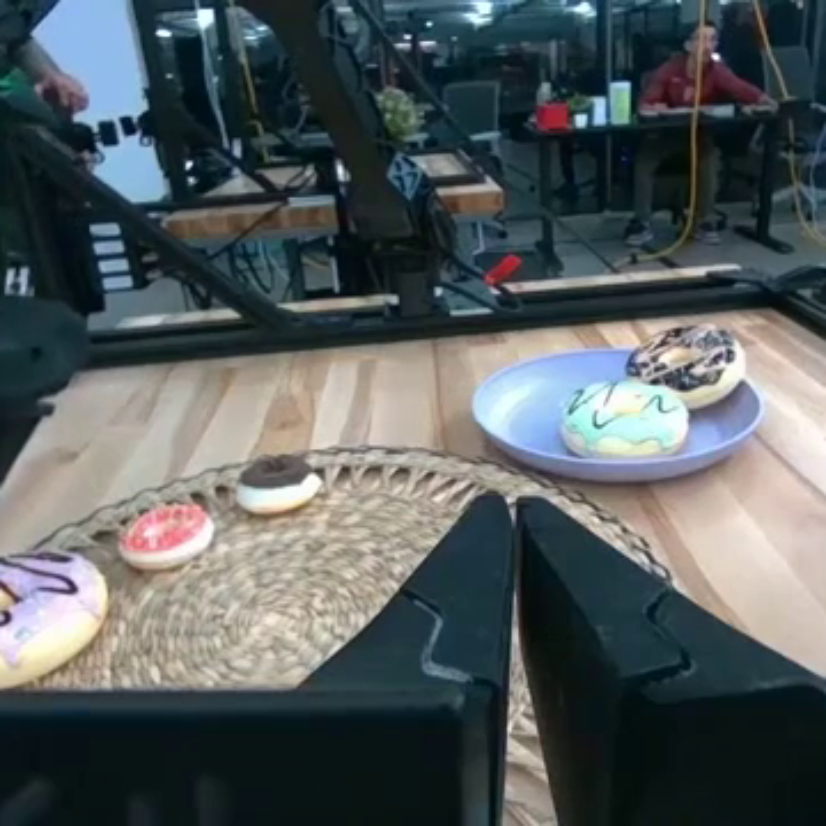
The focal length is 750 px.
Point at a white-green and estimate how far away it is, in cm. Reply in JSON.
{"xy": [625, 418], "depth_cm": 46.9}
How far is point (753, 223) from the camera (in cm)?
401.4
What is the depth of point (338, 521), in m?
0.433
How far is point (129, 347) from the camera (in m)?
0.750
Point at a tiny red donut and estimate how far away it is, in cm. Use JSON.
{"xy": [166, 535], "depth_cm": 40.4}
